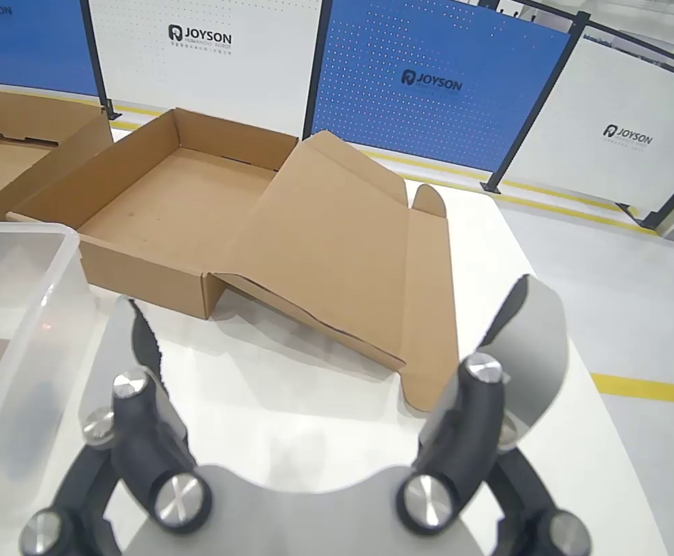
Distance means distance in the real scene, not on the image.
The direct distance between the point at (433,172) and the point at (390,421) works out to 246.7 cm.
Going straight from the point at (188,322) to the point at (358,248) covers 20.9 cm.
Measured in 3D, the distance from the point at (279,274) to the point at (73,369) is 19.7 cm.
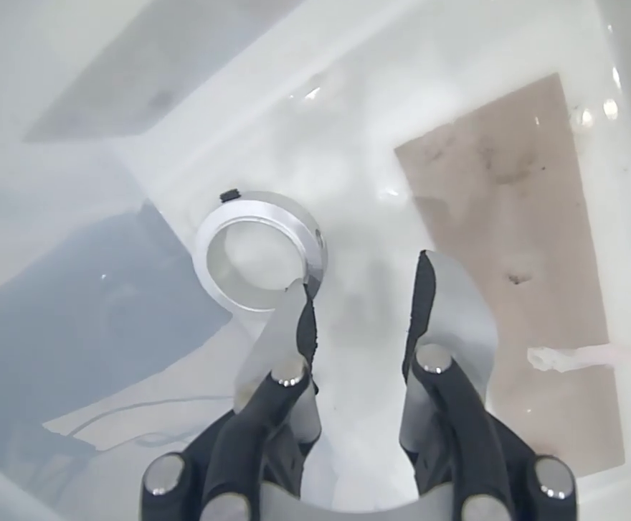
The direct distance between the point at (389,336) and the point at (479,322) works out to 6.3 cm.
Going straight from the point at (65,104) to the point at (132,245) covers 5.3 cm.
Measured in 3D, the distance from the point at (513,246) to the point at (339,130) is 7.9 cm.
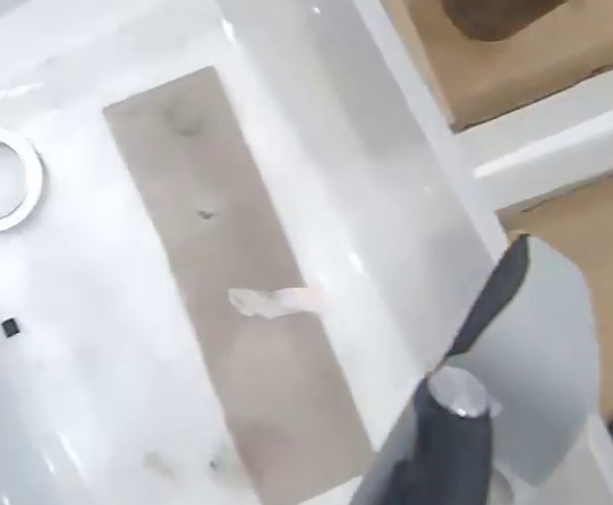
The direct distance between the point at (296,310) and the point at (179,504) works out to 10.9 cm.
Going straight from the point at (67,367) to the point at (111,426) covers 3.5 cm.
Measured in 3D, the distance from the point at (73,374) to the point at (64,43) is 15.9 cm.
